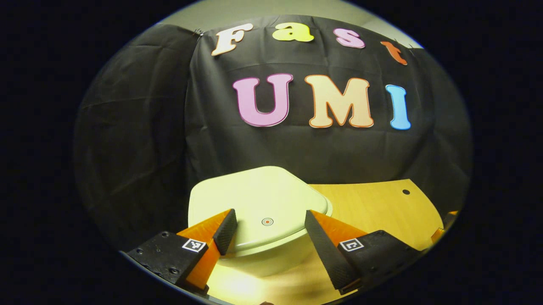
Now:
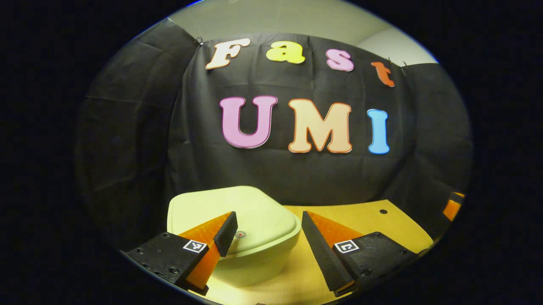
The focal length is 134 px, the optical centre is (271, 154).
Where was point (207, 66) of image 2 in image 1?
[213, 53]
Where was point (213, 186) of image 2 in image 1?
[235, 168]
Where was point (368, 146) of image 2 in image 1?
[389, 121]
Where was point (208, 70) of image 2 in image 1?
[215, 56]
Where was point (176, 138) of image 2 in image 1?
[193, 126]
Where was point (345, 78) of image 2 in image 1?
[358, 54]
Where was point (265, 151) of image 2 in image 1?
[286, 128]
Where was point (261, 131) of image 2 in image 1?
[280, 108]
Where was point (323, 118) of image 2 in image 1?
[342, 93]
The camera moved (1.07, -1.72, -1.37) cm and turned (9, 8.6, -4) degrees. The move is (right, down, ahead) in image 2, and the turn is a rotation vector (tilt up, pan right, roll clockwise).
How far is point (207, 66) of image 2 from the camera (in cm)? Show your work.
In image 1: (213, 53)
Lens distortion: too large to triangulate
Estimated depth: about 57.7 cm
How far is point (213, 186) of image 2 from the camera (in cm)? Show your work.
In image 1: (235, 168)
Lens distortion: too large to triangulate
Estimated depth: about 68.5 cm
